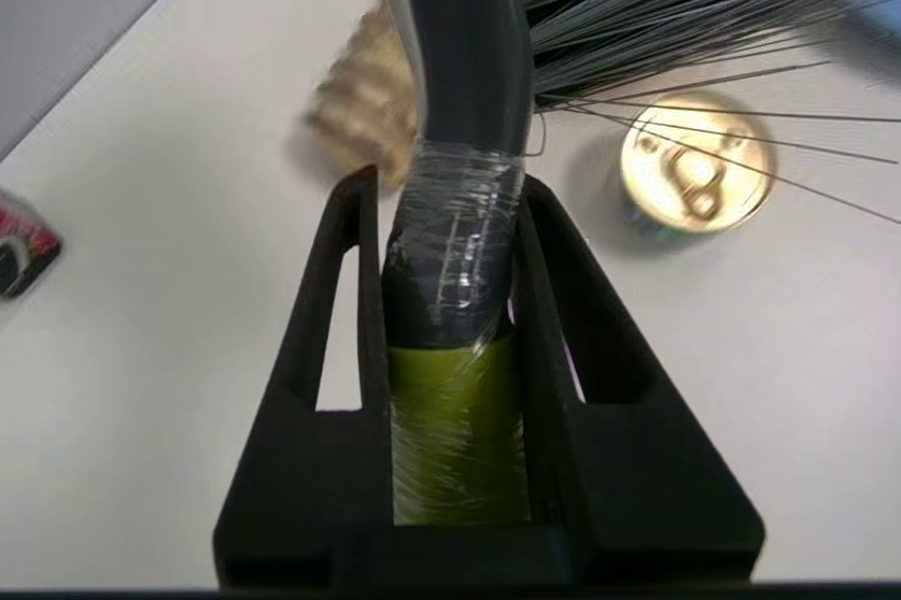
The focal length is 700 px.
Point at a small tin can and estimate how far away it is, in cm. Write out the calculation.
Location: (695, 152)
Opposite edges: (621, 175), (773, 150)
Size in the image = sqrt((773 - 621)^2 + (175 - 150)^2) = 154 px
Actual size: about 6.7 cm
Depth = focal length * actual size / size in the image = 700 * 6.7 / 154 = 30.5 cm
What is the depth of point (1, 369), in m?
0.355
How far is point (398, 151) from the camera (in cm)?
32.8
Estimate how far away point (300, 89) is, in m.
0.383
